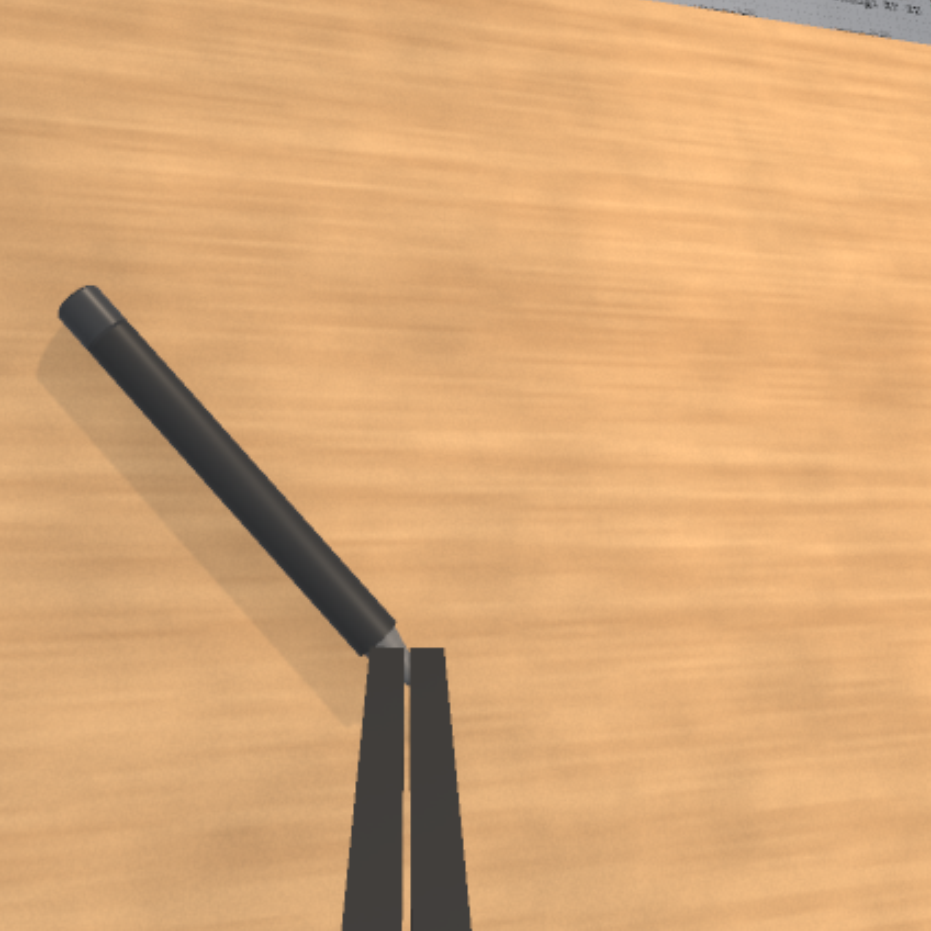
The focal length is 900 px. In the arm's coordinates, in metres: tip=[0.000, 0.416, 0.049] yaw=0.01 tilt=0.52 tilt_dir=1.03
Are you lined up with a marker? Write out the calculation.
Marker: pixel (231, 473)
Spot straight below the gripper: (326, 670)
Gap right in the picture ≈ -0.028 m
Gap up in the picture ≈ 0.045 m
Picture right, in the arm's axes = (cos(yaw), sin(yaw)) = (cos(0.01), sin(0.01)) = (1.000, 0.010)
Picture up, in the arm's axes = (-sin(yaw), cos(yaw)) = (-0.010, 1.000)
Move = gap right * picture right + gap up * picture up = -0.028 * (1.000, 0.010) + 0.045 * (-0.010, 1.000) = (-0.028, 0.045) m
Target = tip + move = (0.000, 0.416) + (-0.028, 0.045) = (-0.028, 0.461) m
Length of the move = sqrt((-0.028)^2 + 0.045^2) = 0.053 m
Lined up (within 0.02 m)? 0.053 >= 0.02, so no
